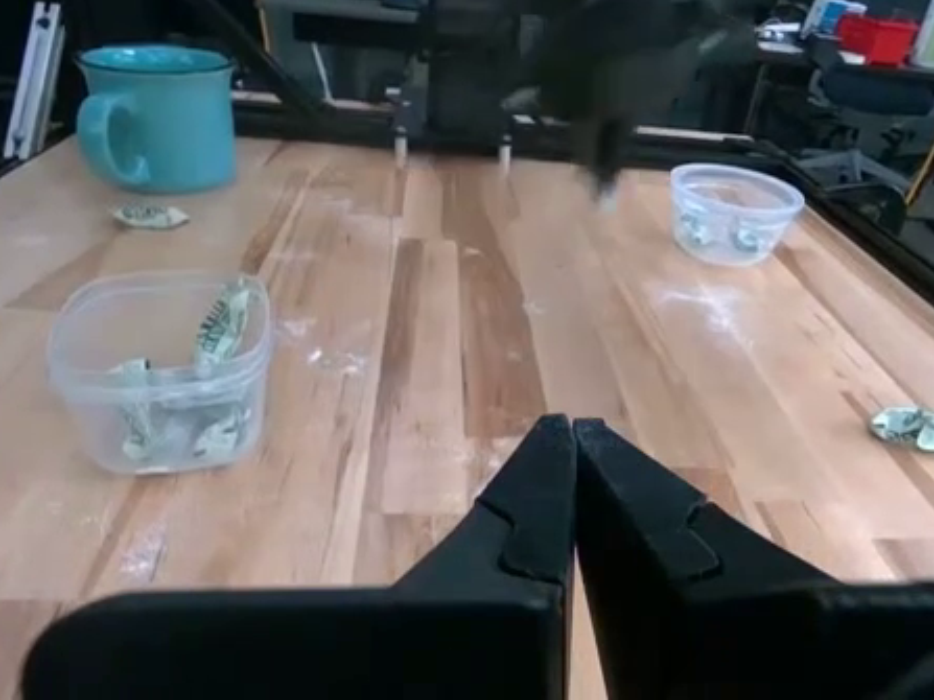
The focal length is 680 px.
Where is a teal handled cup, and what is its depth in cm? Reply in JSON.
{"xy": [157, 115], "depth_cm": 50.3}
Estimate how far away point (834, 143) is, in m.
3.421
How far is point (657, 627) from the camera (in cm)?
6.3
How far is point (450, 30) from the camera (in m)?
0.646
